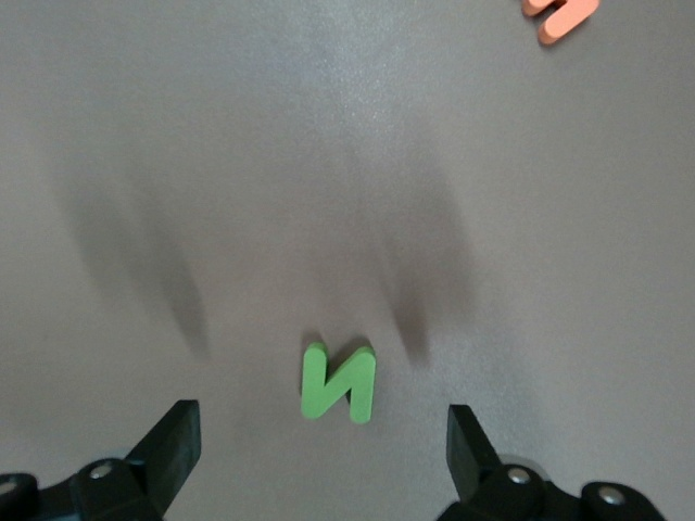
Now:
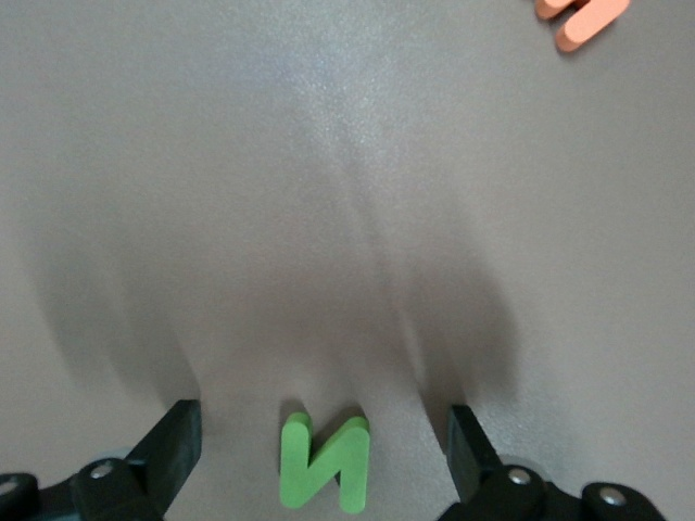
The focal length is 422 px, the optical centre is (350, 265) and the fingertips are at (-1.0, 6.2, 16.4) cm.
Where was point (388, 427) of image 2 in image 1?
[390, 356]
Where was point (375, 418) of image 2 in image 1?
[379, 348]
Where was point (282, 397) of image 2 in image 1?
[302, 328]
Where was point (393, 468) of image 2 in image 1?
[394, 389]
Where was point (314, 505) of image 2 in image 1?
[328, 418]
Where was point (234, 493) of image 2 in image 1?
[262, 407]
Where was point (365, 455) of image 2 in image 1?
[371, 377]
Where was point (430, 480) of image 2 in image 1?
[423, 400]
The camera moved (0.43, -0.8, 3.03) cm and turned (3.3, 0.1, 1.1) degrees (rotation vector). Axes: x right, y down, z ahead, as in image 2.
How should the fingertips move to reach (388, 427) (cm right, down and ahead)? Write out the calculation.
In image 1: (390, 356)
Lens distortion: small
Corrected for the turn = (390, 356) rotated by (-3.3, -0.1, -1.1) degrees = (392, 381)
Shift in y = 381 − 427 = -46 px
Pixels from centre = 381 − 265 = 116 px
Depth = (focal length × move down − pixels from centre × move ahead) / shift = (422 × (-0.8) − 116 × 3.03) / (-46) = (-337.6 − 351.48) / (-46) = -689.08 / (-46) = 15.0 cm
Right of the camera = (x − centre x) × depth / focal length = (388 − 350) × 15.0 / 422 = 1.4 cm
Down from the camera = (y − centre y) × depth / focal length = (427 − 265) × 15.0 / 422 = 5.8 cm
From the fingertips = (right, down, depth) − fingertips = (1.4, 5.8, 15.0) − (-1.0, 6.2, 16.4) = (2.4, -0.4, -1.4) cm
Between the fingers? maybe
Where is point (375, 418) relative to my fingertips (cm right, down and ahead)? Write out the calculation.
In image 1: (379, 348)
Lens distortion: small
Corrected for the turn = (379, 348) rotated by (-3.3, -0.1, -1.1) degrees = (380, 373)
Shift in y = 373 − 418 = -45 px
Pixels from centre = 373 − 265 = 108 px
Depth = (focal length × move down − pixels from centre × move ahead) / shift = (422 × (-0.8) − 108 × 3.03) / (-45) = (-337.6 − 327.24) / (-45) = -664.84 / (-45) = 14.8 cm
Right of the camera = (x − centre x) × depth / focal length = (375 − 350) × 14.8 / 422 = 0.9 cm
Down from the camera = (y − centre y) × depth / focal length = (418 − 265) × 14.8 / 422 = 5.4 cm
From the fingertips = (right, down, depth) − fingertips = (0.9, 5.4, 14.8) − (-1.0, 6.2, 16.4) = (1.9, -0.8, -1.6) cm
Between the fingers? yes
